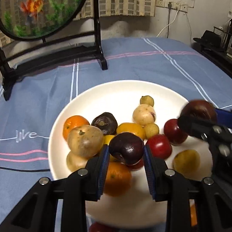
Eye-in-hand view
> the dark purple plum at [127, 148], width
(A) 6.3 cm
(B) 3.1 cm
(B)
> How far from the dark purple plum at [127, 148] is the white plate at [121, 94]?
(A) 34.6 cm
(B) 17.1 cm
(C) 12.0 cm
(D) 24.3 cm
(B)
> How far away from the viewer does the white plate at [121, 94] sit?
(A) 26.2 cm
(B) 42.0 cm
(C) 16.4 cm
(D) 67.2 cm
(A)
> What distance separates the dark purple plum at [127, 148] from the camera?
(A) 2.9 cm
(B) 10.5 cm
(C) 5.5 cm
(B)
